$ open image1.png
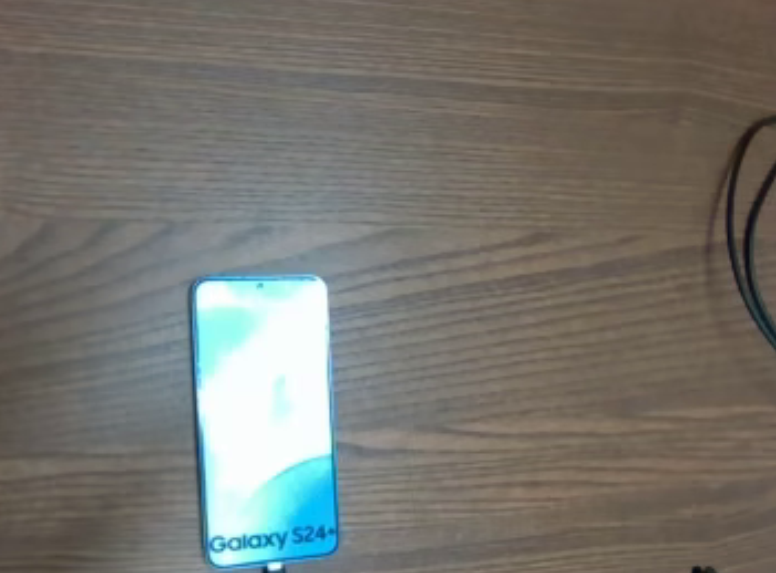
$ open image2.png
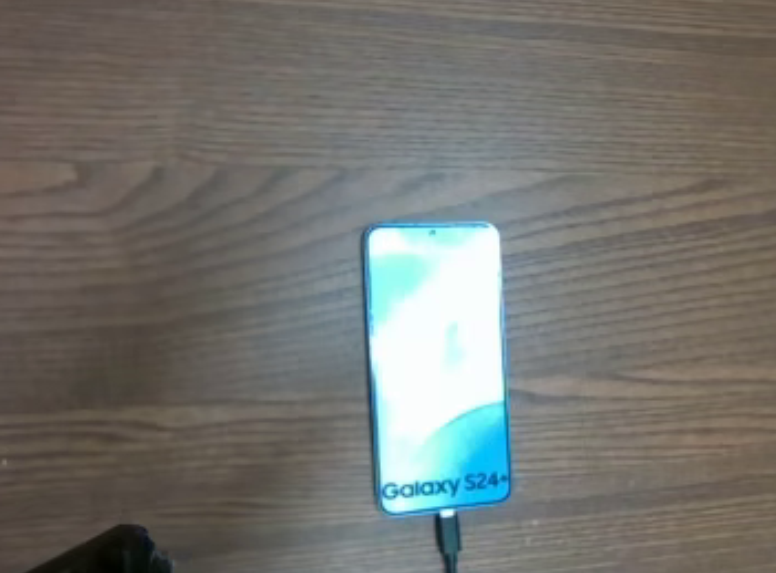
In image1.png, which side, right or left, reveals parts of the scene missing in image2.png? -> Right.
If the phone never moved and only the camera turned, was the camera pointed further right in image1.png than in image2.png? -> Yes.
